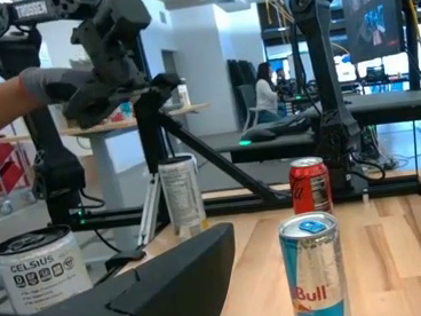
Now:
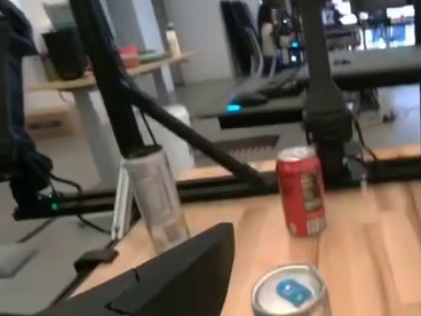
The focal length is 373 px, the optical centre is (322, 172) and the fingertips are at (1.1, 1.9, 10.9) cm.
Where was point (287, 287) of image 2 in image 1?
[307, 225]
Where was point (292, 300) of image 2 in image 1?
[311, 231]
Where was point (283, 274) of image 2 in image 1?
[303, 218]
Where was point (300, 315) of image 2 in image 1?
[318, 240]
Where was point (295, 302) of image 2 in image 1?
[314, 232]
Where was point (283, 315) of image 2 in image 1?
[305, 239]
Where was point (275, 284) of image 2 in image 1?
[297, 224]
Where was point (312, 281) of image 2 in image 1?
[327, 220]
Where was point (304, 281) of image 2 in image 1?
[320, 221]
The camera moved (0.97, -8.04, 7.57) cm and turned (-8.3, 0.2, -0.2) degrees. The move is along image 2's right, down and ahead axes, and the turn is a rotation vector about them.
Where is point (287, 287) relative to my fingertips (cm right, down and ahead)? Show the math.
Match in image 1: (307, 225)
Lens distortion: small
Without the rotation = (307, 225) rotated by (8.3, -0.2, 0.2) degrees = (306, 171)
Shift in y = 171 - 287 = -116 px
Pixels from centre = 171 - 172 = -1 px
Depth = (focal length * move down - pixels from centre * move ahead) / shift = (373 * (-8.04) - (-1) * 7.57) / (-116) = (-2998.92 - (-7.57)) / (-116) = -2991.35 / (-116) = 25.8 cm
Right of the camera = (x - centre x) * depth / focal length = (287 - 322) * 25.8 / 373 = -2.4 cm
Down from the camera = (y - centre y) * depth / focal length = (287 - 172) * 25.8 / 373 = 8.0 cm
Offset = (right, down, depth) - fingertips = (-2.4, 8.0, 25.8) - (1.1, 1.9, 10.9) = (-3.5, 6.1, 14.9) cm
Between the fingers? no
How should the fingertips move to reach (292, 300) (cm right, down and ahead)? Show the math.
Match in image 1: (311, 231)
Lens distortion: small
Without the rotation = (311, 231) rotated by (8.3, -0.2, 0.2) degrees = (310, 176)
Shift in y = 176 - 300 = -124 px
Pixels from centre = 176 - 172 = 4 px
Depth = (focal length * move down - pixels from centre * move ahead) / shift = (373 * (-8.04) - 4 * 7.57) / (-124) = (-2998.92 - 30.28) / (-124) = -3029.2 / (-124) = 24.4 cm
Right of the camera = (x - centre x) * depth / focal length = (292 - 322) * 24.4 / 373 = -2.0 cm
Down from the camera = (y - centre y) * depth / focal length = (300 - 172) * 24.4 / 373 = 8.4 cm
Offset = (right, down, depth) - fingertips = (-2.0, 8.4, 24.4) - (1.1, 1.9, 10.9) = (-3.1, 6.5, 13.5) cm
Between the fingers? no
